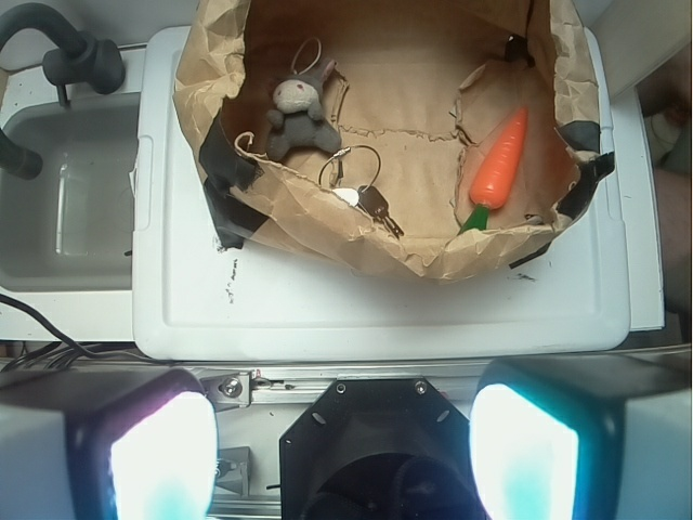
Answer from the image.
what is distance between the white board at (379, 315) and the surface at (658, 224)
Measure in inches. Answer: A string stretched from the white board at (379, 315) to the surface at (658, 224) would measure 10.2 inches.
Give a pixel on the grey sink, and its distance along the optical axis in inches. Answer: (65, 195), 12.1 inches
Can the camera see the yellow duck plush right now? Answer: No
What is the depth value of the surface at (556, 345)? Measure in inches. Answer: The camera sees the surface at (556, 345) at a depth of 10.8 inches.
